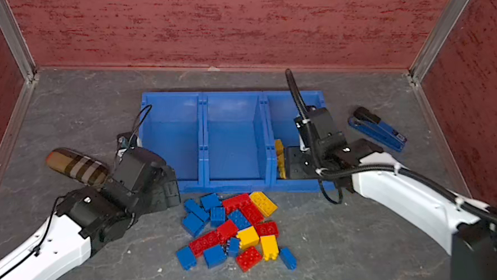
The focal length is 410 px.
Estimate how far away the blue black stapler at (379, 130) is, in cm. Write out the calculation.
True size ≈ 15.0 cm
Edge pixels: (353, 114), (405, 146)
Apparent size = √((405 − 353)² + (146 − 114)²) = 61 px
Distance = focal length × true size ÷ apparent size = 410 × 15.0 ÷ 61 = 100.8 cm
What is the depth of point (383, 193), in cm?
58.8
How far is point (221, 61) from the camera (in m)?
1.25
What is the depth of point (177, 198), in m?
0.74
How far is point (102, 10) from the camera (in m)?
1.10
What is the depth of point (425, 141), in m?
1.08
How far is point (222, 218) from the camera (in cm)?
90.0
